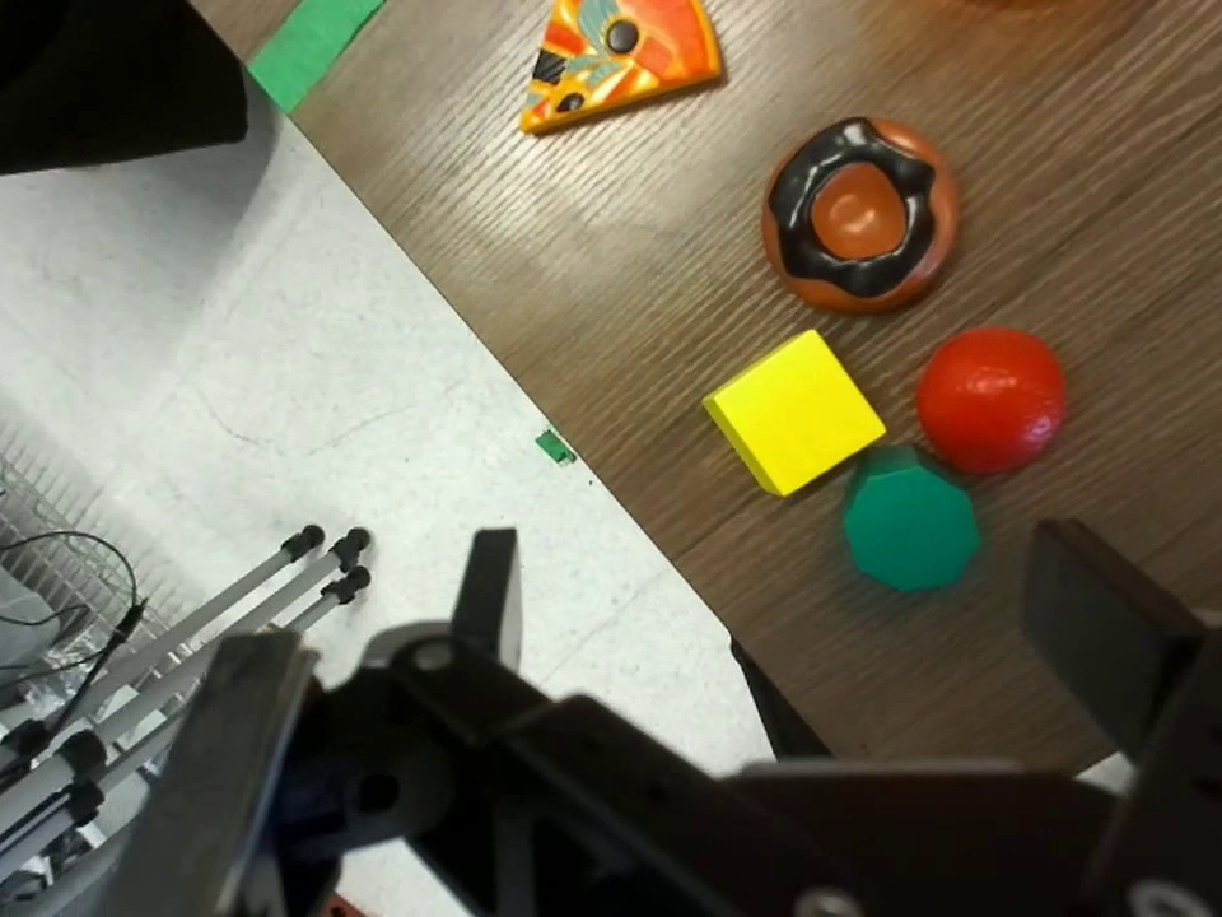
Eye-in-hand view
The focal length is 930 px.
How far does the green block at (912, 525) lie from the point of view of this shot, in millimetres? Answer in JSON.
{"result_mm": 283}

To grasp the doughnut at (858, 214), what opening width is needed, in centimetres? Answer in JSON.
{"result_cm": 5.8}

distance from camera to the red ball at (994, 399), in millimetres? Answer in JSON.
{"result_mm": 274}

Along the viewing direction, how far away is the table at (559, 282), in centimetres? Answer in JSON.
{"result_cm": 33.4}

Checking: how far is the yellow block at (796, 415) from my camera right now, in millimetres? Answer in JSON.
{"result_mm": 297}

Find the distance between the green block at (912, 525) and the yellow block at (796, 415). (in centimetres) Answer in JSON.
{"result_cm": 4.9}

